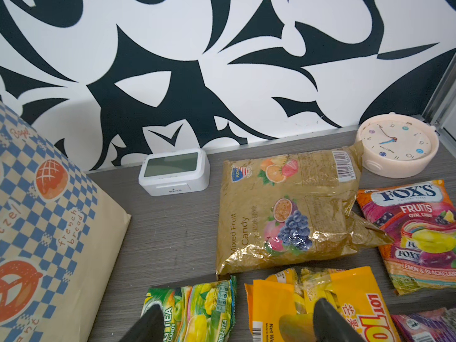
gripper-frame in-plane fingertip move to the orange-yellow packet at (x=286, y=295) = 0.052 metres to the right and 0.132 metres down
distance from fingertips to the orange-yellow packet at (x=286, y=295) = 0.180 metres
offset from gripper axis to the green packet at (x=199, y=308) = 0.059 metres to the left and 0.169 metres down
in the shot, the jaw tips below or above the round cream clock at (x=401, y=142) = below
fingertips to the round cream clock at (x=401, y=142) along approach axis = 0.311 metres
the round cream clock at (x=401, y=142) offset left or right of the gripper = 0.283 metres to the right
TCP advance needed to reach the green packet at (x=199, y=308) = 0.119 metres
